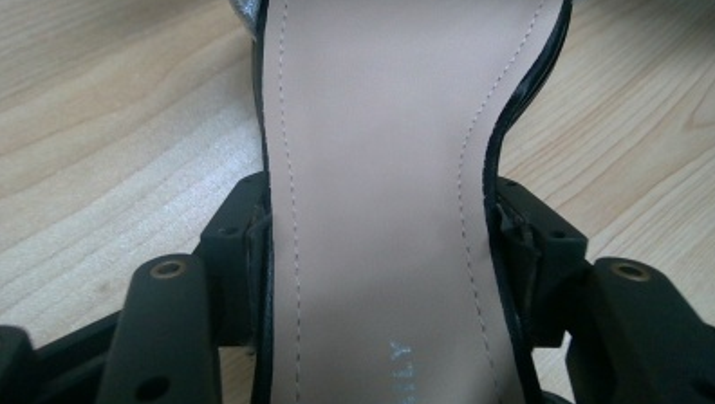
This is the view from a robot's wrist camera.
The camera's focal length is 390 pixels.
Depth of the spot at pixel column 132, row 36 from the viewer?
13.2 centimetres
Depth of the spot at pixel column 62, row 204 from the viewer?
11.9 centimetres
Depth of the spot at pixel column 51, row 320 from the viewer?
11.3 centimetres
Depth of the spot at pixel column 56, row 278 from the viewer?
11.5 centimetres
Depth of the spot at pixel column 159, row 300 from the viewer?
6.4 centimetres
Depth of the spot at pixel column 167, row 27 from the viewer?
13.5 centimetres
